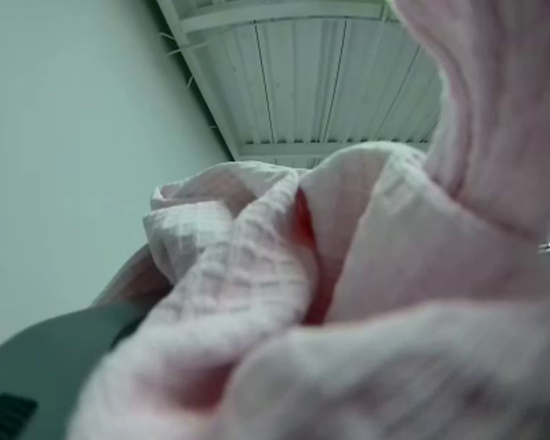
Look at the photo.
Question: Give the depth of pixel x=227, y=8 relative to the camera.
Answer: 91.4 cm

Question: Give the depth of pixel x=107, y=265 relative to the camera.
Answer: 88.8 cm

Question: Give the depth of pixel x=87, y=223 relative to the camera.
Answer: 74.5 cm

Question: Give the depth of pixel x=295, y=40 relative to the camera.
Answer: 131.9 cm

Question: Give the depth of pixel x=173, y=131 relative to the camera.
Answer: 142.9 cm

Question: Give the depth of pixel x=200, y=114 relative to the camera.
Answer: 189.7 cm

